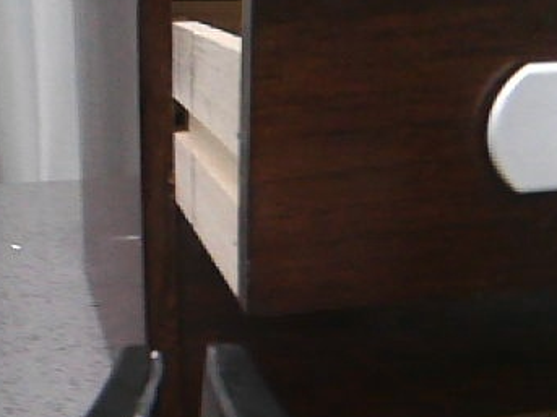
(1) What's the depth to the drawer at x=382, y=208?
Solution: ~19.1 cm.
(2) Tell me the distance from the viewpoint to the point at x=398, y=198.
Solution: ~19.1 cm.
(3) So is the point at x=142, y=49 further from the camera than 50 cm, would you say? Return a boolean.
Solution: False
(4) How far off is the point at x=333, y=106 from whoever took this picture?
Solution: ~18.1 cm.
